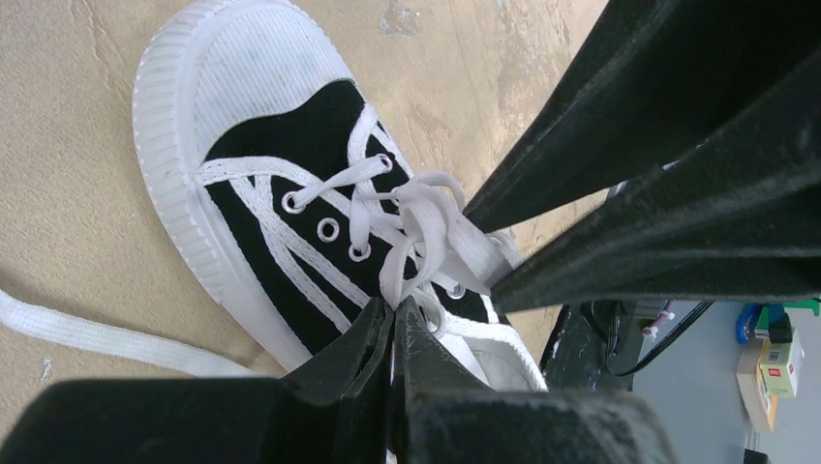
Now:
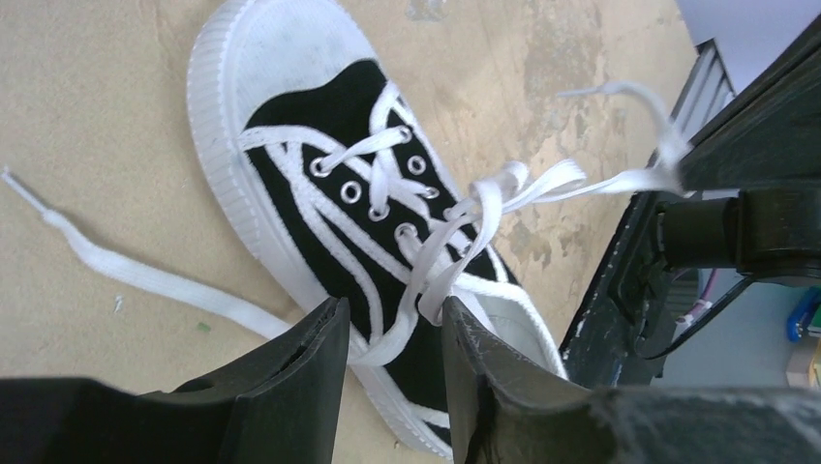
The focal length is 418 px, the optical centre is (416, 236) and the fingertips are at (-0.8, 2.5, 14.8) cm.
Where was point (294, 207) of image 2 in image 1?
[265, 248]
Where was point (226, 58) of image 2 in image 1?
[180, 79]
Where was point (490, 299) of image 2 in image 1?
[480, 340]
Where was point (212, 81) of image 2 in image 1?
[164, 105]
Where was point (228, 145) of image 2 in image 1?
[185, 179]
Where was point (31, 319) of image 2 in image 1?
out of view
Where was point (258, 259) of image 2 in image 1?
[219, 303]
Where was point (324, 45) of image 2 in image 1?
[296, 64]
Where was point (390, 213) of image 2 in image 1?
[373, 252]
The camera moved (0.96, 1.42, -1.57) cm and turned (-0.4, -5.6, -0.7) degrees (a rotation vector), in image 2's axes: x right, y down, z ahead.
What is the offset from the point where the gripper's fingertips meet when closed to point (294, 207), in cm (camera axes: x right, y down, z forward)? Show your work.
In image 1: (265, 248)
Lens distortion: small
With the camera's turn undone = (265, 248) rotated by (0.4, 5.6, 0.7) degrees = (310, 243)
Shift in y = 243 - 207 = 36 px
Pixels from centre = 243 - 236 = 7 px
Depth = (focal length · move down - pixels from centre · move ahead) / shift = (418 · 1.42 - 7 · (-1.57)) / 36 = (593.56 - (-10.99)) / 36 = 604.55 / 36 = 16.8 cm
Right of the camera = (x - centre x) · depth / focal length = (294 - 416) · 16.8 / 418 = -4.9 cm
Down from the camera = (y - centre y) · depth / focal length = (207 - 236) · 16.8 / 418 = -1.2 cm
From the fingertips = (right, down, depth) - fingertips = (-4.9, -1.2, 16.8) - (-0.8, 2.5, 14.8) = (-4.1, -3.7, 2.0) cm
Would closing now pinch that exact spot? no
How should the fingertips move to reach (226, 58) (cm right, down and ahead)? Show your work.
In image 1: (180, 79)
Lens distortion: small
With the camera's turn undone = (180, 79) rotated by (0.4, 5.6, 0.7) degrees = (233, 81)
Shift in y = 81 - 58 = 23 px
Pixels from centre = 81 - 236 = -155 px
Depth = (focal length · move down - pixels from centre · move ahead) / shift = (418 · 1.42 - (-155) · (-1.57)) / 23 = (593.56 - 243.35) / 23 = 350.21 / 23 = 15.2 cm
Right of the camera ≈ -7.1 cm
Down from the camera ≈ -6.6 cm
From the fingertips = (right, down, depth) - fingertips = (-7.1, -6.6, 15.2) - (-0.8, 2.5, 14.8) = (-6.3, -9.1, 0.4) cm
Would closing now pinch that exact spot? no
